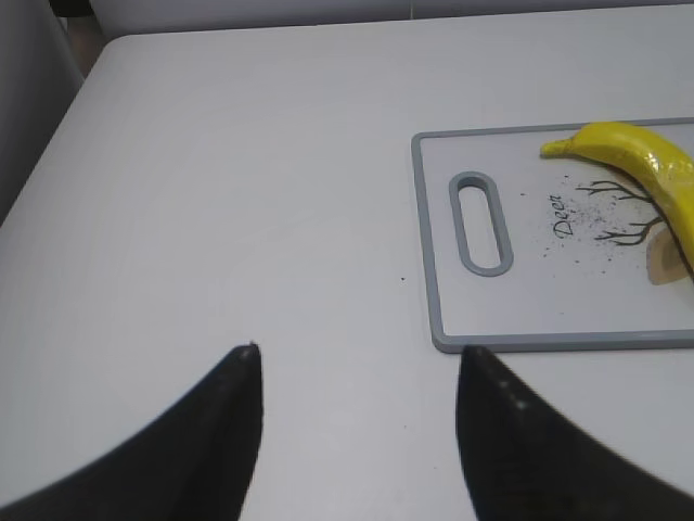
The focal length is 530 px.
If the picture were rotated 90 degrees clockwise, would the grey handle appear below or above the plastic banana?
above
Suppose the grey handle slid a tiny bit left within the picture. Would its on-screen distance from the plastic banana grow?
yes
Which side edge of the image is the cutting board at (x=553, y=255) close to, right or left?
right
